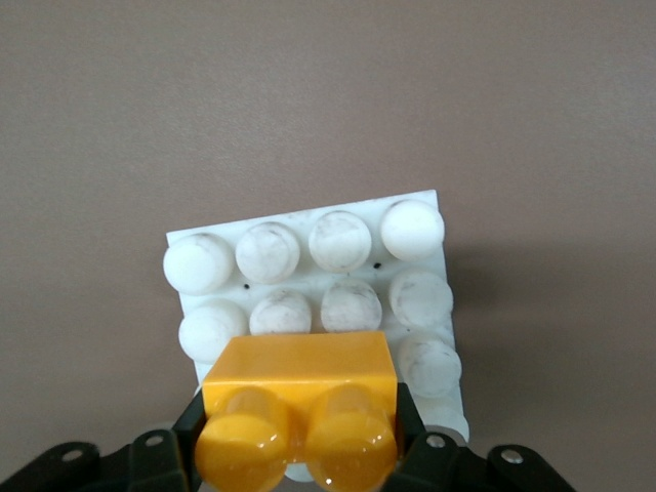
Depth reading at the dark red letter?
Can't see any dark red letter.
What's the camera depth reading for point (89,459)?
Roughly 104 mm.
From where the camera is, is the yellow block the more distant one compared to point (627,240)?
No.
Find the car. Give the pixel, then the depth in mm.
Not in the image.
distance camera point (343,121)
Roughly 184 mm.
